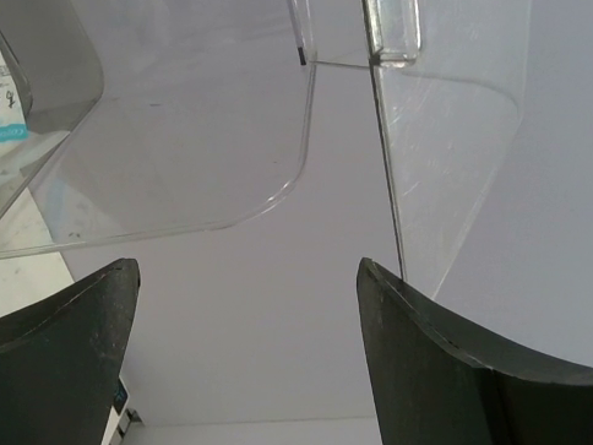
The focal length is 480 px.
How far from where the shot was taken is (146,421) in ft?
2.23

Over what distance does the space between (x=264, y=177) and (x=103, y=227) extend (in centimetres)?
8.0

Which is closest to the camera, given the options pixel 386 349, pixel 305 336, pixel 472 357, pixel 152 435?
pixel 472 357

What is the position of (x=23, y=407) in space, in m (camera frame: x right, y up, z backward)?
(-0.047, -0.032, -0.079)

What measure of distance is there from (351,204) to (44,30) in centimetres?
29.8

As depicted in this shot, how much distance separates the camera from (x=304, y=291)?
53.1 cm

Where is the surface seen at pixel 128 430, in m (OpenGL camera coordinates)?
(-0.240, -0.297, -0.667)

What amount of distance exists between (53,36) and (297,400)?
49.8 cm

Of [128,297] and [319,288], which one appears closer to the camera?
[128,297]

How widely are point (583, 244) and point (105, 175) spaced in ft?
1.43

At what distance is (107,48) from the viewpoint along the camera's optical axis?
33.0 cm

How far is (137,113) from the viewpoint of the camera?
30.8 centimetres

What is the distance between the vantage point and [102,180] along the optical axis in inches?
10.03

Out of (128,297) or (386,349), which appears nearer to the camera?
(386,349)

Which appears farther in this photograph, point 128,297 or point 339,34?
point 339,34

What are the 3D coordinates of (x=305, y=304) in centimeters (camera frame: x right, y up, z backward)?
(1.0, -9.2, -54.1)

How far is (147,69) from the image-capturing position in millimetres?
334

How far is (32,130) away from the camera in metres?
0.29

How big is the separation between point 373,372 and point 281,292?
40.8 cm

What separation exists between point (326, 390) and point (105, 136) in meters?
0.44

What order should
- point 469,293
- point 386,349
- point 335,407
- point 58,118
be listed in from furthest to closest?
point 335,407
point 469,293
point 58,118
point 386,349

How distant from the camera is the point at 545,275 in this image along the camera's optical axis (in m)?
0.49

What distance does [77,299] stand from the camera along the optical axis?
10.5cm
